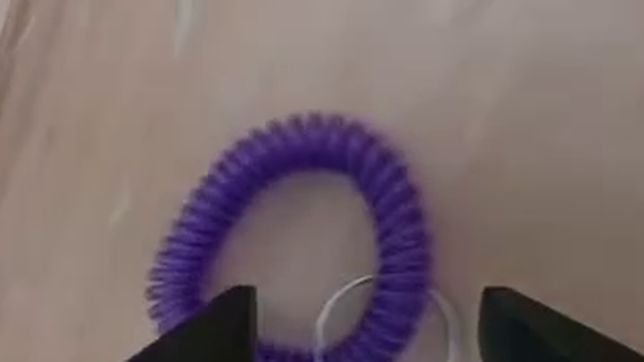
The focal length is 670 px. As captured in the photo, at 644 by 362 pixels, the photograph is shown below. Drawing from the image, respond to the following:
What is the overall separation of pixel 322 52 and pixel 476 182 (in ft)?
0.112

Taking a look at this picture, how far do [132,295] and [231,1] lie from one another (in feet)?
0.190

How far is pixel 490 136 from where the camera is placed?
11.1 cm

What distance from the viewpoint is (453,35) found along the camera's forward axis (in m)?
0.111

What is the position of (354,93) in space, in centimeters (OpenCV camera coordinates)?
(0.6, -1.5, 11.5)

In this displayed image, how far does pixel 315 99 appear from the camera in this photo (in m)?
0.116

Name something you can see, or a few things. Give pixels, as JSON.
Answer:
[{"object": "purple coil band", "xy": [297, 249]}]

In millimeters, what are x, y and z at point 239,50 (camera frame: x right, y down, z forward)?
(-15, -23, 118)

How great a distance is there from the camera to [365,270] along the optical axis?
4.61 inches

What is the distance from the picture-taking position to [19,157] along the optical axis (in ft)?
0.422

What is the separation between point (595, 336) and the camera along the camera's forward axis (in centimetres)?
8.4

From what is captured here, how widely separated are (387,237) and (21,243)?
72mm

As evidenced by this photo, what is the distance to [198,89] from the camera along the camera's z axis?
0.120 m

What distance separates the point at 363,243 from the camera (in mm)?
117

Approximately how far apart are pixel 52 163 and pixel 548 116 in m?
0.091
